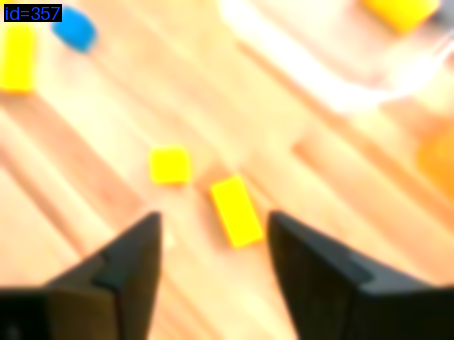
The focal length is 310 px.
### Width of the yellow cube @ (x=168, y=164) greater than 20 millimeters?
Yes.

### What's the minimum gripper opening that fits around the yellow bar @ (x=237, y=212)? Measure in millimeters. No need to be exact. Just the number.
30

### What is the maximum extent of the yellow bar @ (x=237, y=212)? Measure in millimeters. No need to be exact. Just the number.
62

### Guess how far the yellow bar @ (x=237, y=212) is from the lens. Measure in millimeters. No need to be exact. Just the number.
284

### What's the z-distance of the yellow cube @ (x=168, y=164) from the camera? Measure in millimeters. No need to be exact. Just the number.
283

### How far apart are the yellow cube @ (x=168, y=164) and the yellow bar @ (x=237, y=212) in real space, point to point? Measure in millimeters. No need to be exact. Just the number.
77

